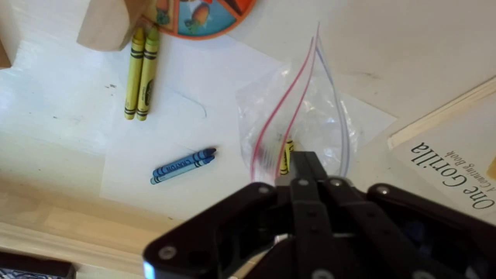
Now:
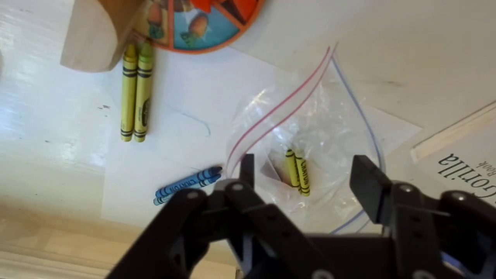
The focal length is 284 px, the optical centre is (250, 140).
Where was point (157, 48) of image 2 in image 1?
[163, 33]
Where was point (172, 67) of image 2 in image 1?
[175, 52]
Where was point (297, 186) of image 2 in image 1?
[284, 170]
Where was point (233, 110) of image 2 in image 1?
[228, 94]
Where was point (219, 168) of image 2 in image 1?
[213, 150]
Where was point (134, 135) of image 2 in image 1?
[136, 113]
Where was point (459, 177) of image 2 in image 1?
[430, 166]
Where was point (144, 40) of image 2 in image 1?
[152, 25]
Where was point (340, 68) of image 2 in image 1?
[325, 59]
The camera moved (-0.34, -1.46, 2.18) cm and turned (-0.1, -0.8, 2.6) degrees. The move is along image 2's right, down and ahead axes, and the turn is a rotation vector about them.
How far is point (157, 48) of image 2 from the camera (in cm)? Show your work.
In image 1: (163, 33)
Lens distortion: small
Corrected for the turn = (163, 33) rotated by (0.1, 0.8, -2.6) degrees = (163, 37)
Parallax in y = 37 - 48 = -11 px
Pixels from centre = 37 - 140 = -103 px
Depth = (focal length · move down - pixels from centre · move ahead) / parallax = (284 · (-1.46) - (-103) · 2.18) / (-11) = (-414.64 - (-224.54)) / (-11) = -190.1 / (-11) = 17.3 cm
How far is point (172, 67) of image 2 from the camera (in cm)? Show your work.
In image 1: (175, 52)
Lens distortion: small
Corrected for the turn = (175, 52) rotated by (0.1, 0.8, -2.6) degrees = (175, 55)
Parallax in y = 55 - 67 = -12 px
Pixels from centre = 55 - 140 = -85 px
Depth = (focal length · move down - pixels from centre · move ahead) / parallax = (284 · (-1.46) - (-85) · 2.18) / (-12) = (-414.64 - (-185.3)) / (-12) = -229.34 / (-12) = 19.1 cm
